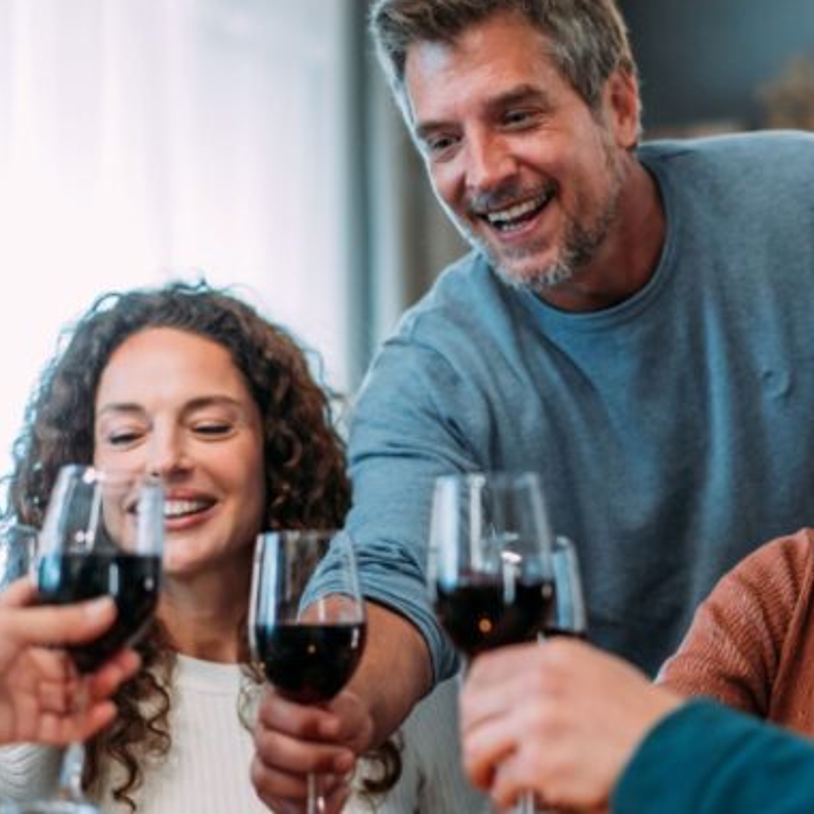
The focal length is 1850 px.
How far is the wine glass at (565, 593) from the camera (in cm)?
139.0
